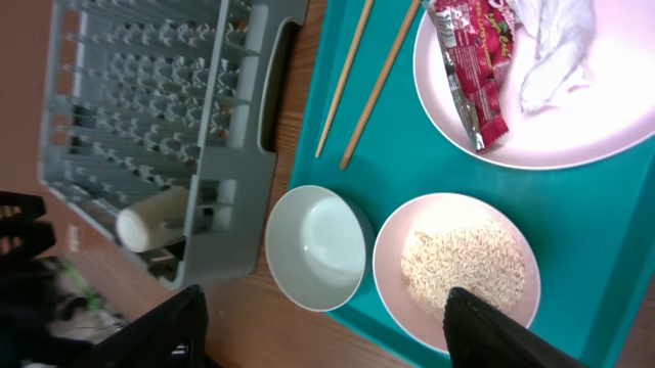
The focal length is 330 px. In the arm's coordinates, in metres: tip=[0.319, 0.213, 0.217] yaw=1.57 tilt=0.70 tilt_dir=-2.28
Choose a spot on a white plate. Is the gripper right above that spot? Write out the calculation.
White plate: pixel (567, 137)
Where the gripper would land: (465, 227)
Error right in the image ≈ 0.070 m
Error up in the image ≈ 0.070 m
Image right, in the arm's axes = (cos(yaw), sin(yaw)) = (cos(1.57), sin(1.57)) = (0.001, 1.000)
Image up, in the arm's axes = (-sin(yaw), cos(yaw)) = (-1.000, 0.001)
Move = error right × image right + error up × image up = 0.070 × (0.001, 1.000) + 0.070 × (-1.000, 0.001) = (-0.070, 0.070) m
Goal = tip + move = (0.319, 0.213) + (-0.070, 0.070) = (0.249, 0.283) m
Distance to move = √((-0.070)² + 0.070²) = 0.099 m
Lined up (within 0.02 m)? 0.099 ≥ 0.02, so no
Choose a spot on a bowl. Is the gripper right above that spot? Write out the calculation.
Bowl: pixel (319, 238)
Where the gripper would land: (465, 227)
Error right in the image ≈ -0.151 m
Error up in the image ≈ -0.024 m
Image right, in the arm's axes = (cos(yaw), sin(yaw)) = (cos(1.57), sin(1.57)) = (0.001, 1.000)
Image up, in the arm's axes = (-sin(yaw), cos(yaw)) = (-1.000, 0.001)
Move = error right × image right + error up × image up = -0.151 × (0.001, 1.000) + (-0.024) × (-1.000, 0.001) = (0.024, -0.151) m
Goal = tip + move = (0.319, 0.213) + (0.024, -0.151) = (0.343, 0.062) m
Distance to move = √(0.024² + (-0.151)²) = 0.153 m
Lined up (within 0.02 m)? 0.153 ≥ 0.02, so no
